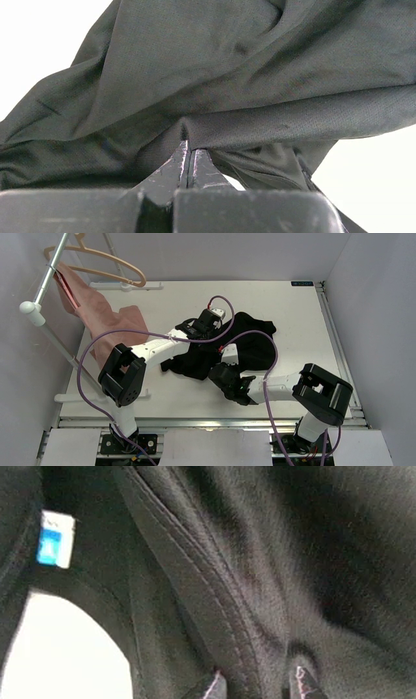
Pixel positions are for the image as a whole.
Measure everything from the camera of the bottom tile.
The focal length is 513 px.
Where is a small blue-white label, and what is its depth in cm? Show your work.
Pixel: (56, 538)
Edges: (53, 566), (59, 513)
Span in the image = √((59 - 53)² + (566 - 513)²) = 53 px
Physical span ≈ 1.8 cm
Depth = focal length × physical span / span in the image = 513 × 1.8 / 53 = 17.4 cm
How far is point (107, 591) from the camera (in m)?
0.171
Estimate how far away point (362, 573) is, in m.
0.152
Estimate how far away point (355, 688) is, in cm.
16.7
